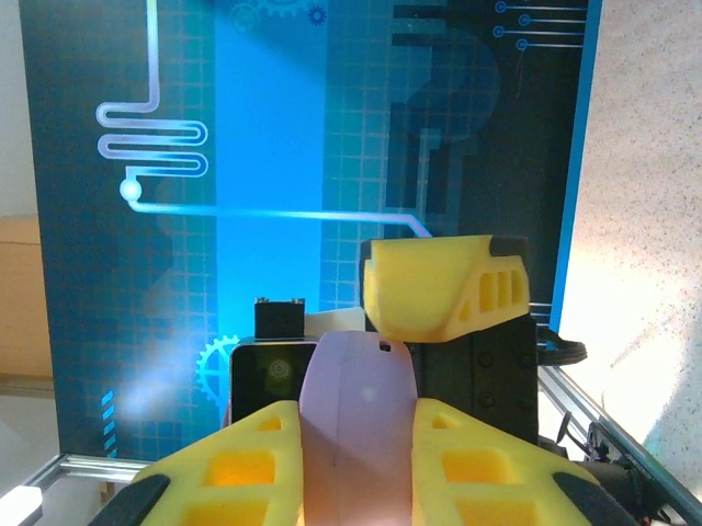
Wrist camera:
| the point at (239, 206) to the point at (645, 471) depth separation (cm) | 32.0 |
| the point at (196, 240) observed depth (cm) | 78.3 |
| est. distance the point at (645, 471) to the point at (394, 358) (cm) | 50.1 |
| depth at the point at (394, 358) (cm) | 9.6 |
